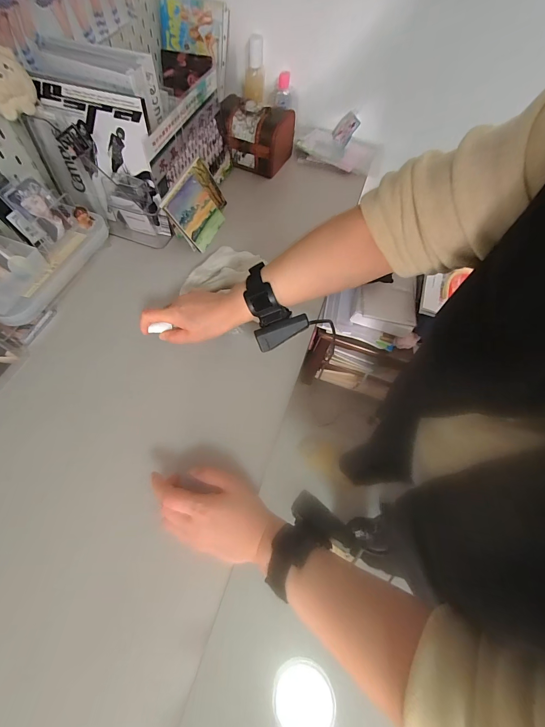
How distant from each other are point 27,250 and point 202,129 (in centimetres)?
35.7

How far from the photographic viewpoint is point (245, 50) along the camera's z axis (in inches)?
22.84

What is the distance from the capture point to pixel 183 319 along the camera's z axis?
386 millimetres

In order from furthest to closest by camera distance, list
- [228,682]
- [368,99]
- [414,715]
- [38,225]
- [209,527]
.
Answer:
[228,682] → [368,99] → [38,225] → [209,527] → [414,715]

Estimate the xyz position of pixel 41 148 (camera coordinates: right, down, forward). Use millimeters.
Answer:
(-359, -334, 425)

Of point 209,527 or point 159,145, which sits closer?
point 209,527

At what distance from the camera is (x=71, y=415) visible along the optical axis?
0.429m

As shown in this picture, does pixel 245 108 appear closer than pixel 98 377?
No

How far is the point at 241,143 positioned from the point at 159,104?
0.662 feet

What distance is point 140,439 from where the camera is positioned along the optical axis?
45.3cm

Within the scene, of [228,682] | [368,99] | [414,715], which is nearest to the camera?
[414,715]

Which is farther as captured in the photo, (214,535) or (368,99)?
(368,99)

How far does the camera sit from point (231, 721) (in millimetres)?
1093

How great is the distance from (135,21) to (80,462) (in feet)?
2.560

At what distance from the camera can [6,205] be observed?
0.386 meters

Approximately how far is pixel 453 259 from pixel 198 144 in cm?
48.3

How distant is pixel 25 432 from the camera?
40.8 cm

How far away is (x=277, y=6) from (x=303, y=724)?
2298 mm

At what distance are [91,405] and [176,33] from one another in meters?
0.741

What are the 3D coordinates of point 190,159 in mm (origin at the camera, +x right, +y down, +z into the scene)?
(-147, -364, 508)

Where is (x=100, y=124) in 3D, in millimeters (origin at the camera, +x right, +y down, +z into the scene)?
(-247, -343, 397)

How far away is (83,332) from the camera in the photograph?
461 millimetres

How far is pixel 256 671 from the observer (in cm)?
125.7
